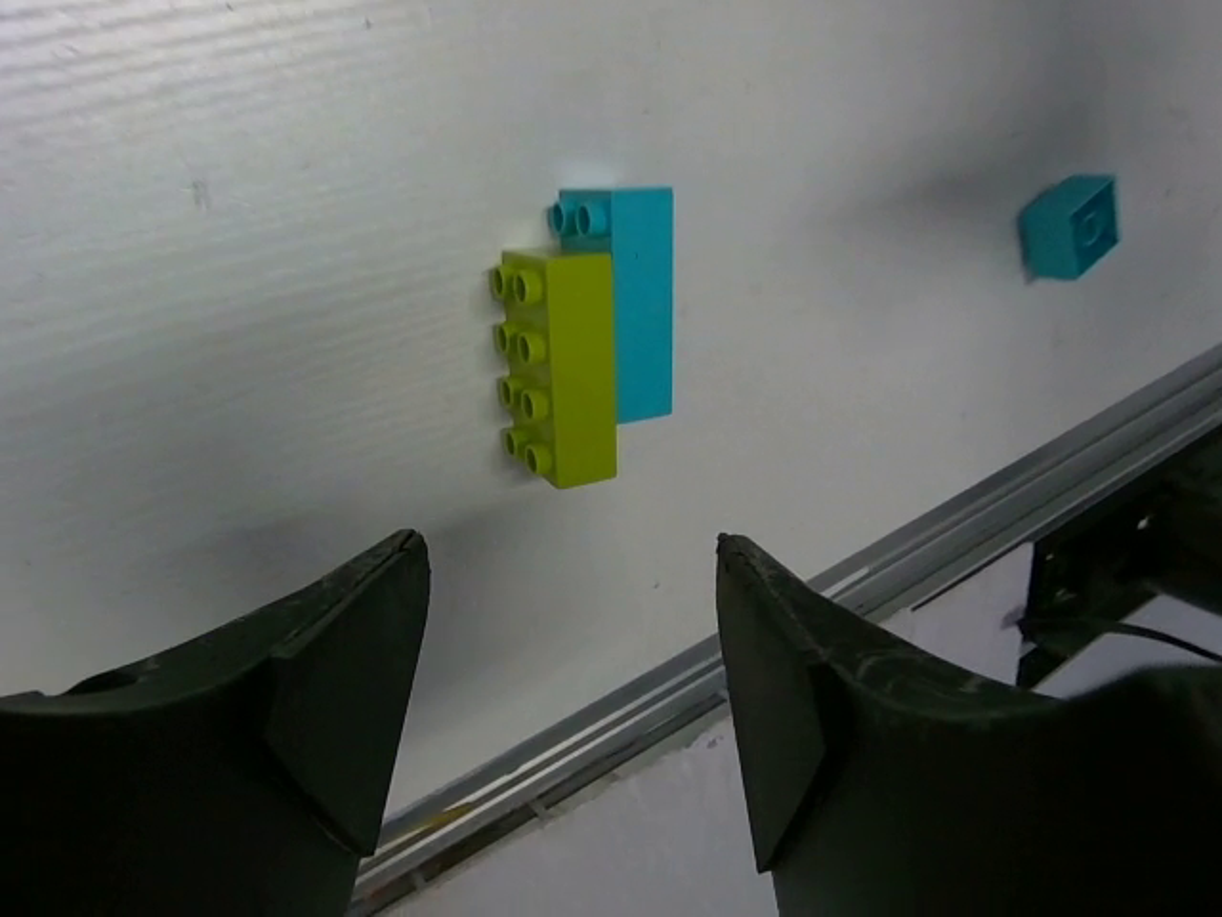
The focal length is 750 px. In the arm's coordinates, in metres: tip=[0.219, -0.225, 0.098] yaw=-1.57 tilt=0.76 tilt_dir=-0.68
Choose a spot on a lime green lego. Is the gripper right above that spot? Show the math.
Lime green lego: pixel (554, 335)
Spot straight below the gripper: (428, 443)
Error right in the image ≈ 0.025 m
Error up in the image ≈ 0.034 m
Image right, in the arm's axes = (cos(yaw), sin(yaw)) = (cos(-1.57), sin(-1.57)) = (0.001, -1.000)
Image up, in the arm's axes = (-sin(yaw), cos(yaw)) = (1.000, 0.001)
Move = error right × image right + error up × image up = 0.025 × (0.001, -1.000) + 0.034 × (1.000, 0.001) = (0.034, -0.025) m
Target = tip + move = (0.219, -0.225) + (0.034, -0.025) = (0.253, -0.250) m
Distance to move = √(0.034² + (-0.025)²) = 0.042 m
Lined up (within 0.02 m)? 0.042 ≥ 0.02, so no
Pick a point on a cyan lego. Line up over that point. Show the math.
Cyan lego: pixel (1072, 224)
Spot straight below the gripper: (428, 443)
Error right in the image ≈ 0.266 m
Error up in the image ≈ 0.061 m
Image right, in the arm's axes = (cos(yaw), sin(yaw)) = (cos(-1.57), sin(-1.57)) = (0.001, -1.000)
Image up, in the arm's axes = (-sin(yaw), cos(yaw)) = (1.000, 0.001)
Move = error right × image right + error up × image up = 0.266 × (0.001, -1.000) + 0.061 × (1.000, 0.001) = (0.061, -0.266) m
Target = tip + move = (0.219, -0.225) + (0.061, -0.266) = (0.280, -0.491) m
Distance to move = √(0.061² + (-0.266)²) = 0.273 m
Lined up before moving (within 0.02 m)? 0.273 ≥ 0.02, so no
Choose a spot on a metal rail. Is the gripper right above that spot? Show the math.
Metal rail: pixel (1066, 476)
Spot straight below the gripper: (428, 443)
Error right in the image ≈ 0.346 m
Error up in the image ≈ -0.069 m
Image right, in the arm's axes = (cos(yaw), sin(yaw)) = (cos(-1.57), sin(-1.57)) = (0.001, -1.000)
Image up, in the arm's axes = (-sin(yaw), cos(yaw)) = (1.000, 0.001)
Move = error right × image right + error up × image up = 0.346 × (0.001, -1.000) + (-0.069) × (1.000, 0.001) = (-0.069, -0.346) m
Target = tip + move = (0.219, -0.225) + (-0.069, -0.346) = (0.150, -0.571) m
Distance to move = √((-0.069)² + (-0.346)²) = 0.353 m
Lined up (within 0.02 m)? 0.353 ≥ 0.02, so no
